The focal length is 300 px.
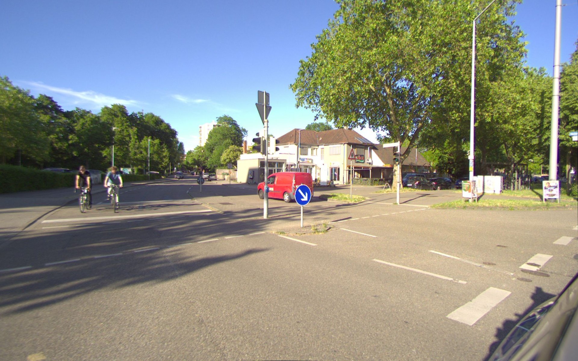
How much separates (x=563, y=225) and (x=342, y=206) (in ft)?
25.7

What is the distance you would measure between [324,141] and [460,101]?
31820 mm

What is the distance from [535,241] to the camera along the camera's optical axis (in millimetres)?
6972

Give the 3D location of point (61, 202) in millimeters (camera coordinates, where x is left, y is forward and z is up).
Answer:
(10277, 13730, -1123)

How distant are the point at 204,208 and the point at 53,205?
256 inches

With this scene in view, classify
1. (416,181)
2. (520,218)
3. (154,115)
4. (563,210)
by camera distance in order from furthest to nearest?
(154,115) → (416,181) → (563,210) → (520,218)

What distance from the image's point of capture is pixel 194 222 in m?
9.61

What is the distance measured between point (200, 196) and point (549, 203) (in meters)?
18.9

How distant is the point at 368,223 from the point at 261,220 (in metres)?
3.47

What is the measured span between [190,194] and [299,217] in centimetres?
1290

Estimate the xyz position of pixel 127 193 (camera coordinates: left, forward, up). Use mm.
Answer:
(11374, 21580, -1137)

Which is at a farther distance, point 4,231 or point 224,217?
point 224,217

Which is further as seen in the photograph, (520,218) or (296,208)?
(296,208)

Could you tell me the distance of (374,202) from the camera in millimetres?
17416

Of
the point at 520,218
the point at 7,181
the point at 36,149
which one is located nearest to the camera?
the point at 520,218

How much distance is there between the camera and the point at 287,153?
50213 millimetres

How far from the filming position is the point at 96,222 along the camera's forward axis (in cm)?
928

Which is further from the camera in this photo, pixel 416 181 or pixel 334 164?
pixel 334 164

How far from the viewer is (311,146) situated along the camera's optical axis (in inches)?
2099

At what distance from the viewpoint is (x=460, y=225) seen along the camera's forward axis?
361 inches

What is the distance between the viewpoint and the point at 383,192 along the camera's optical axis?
931 inches

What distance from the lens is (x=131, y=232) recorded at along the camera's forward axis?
25.6 ft

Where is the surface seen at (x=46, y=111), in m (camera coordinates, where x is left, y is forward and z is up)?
(45.62, 57.10, 12.03)
